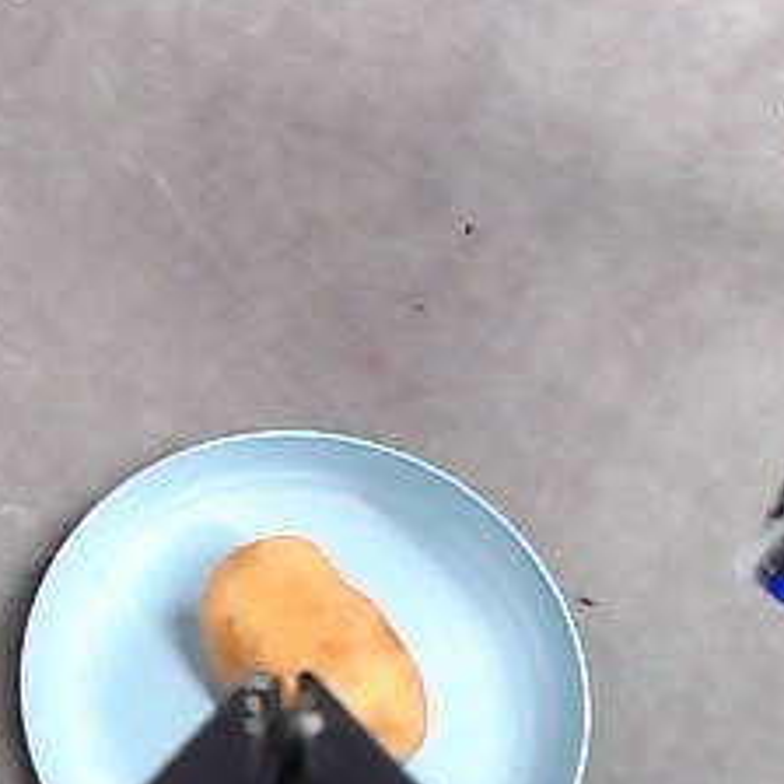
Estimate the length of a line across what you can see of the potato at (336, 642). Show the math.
Real size ≈ 7.9 cm
Opposite edges: (204, 590), (422, 677)
Size in the image = sqrt((422 - 204)^2 + (677 - 590)^2) = 235 px
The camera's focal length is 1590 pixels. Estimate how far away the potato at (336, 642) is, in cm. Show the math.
Depth = focal length * real size / size in the image = 1590 * 7.9 / 235 = 53.5 cm
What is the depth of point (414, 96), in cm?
74.9
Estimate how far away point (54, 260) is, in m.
0.674
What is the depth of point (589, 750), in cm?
57.7
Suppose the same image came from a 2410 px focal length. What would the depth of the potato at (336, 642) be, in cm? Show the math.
Depth = focal length * real size / size in the image = 2410 * 7.9 / 235 = 81.0 cm
